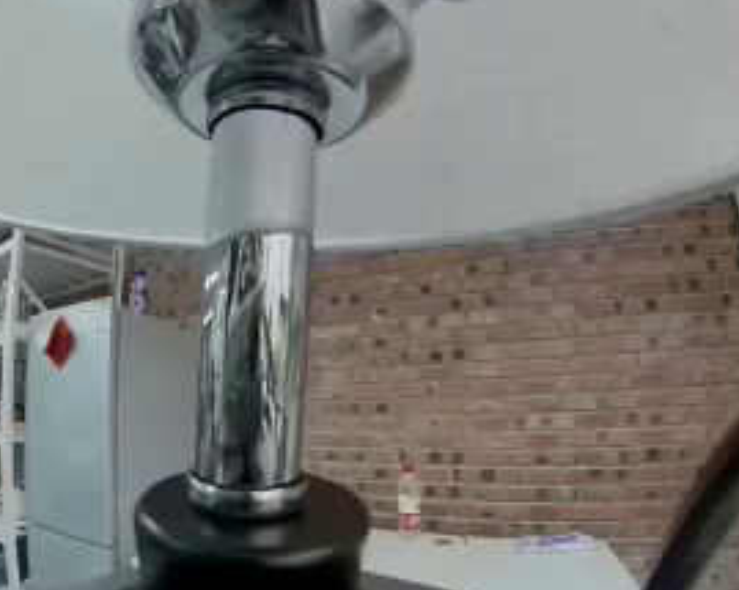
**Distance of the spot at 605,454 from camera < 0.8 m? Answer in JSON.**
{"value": false}

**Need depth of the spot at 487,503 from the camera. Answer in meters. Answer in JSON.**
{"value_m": 1.30}

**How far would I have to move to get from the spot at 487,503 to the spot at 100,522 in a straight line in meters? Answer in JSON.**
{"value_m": 1.27}

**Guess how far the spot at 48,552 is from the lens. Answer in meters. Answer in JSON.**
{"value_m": 1.01}

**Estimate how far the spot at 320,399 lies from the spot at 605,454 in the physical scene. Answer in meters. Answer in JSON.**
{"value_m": 0.99}

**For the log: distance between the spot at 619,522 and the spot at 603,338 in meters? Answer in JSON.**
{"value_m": 0.58}

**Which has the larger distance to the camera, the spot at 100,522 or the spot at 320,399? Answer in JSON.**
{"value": "spot at 320,399"}

